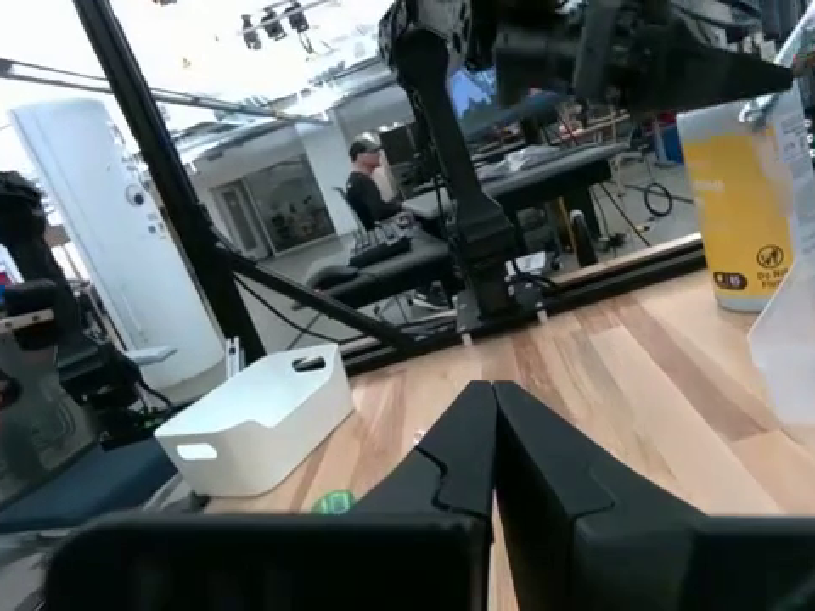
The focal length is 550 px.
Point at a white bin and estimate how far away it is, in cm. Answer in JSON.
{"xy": [248, 431], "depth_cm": 53.7}
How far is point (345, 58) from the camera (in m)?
5.08
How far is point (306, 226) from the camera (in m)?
5.29
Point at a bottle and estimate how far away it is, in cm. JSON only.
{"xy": [747, 158], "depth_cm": 51.2}
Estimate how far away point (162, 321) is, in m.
4.51
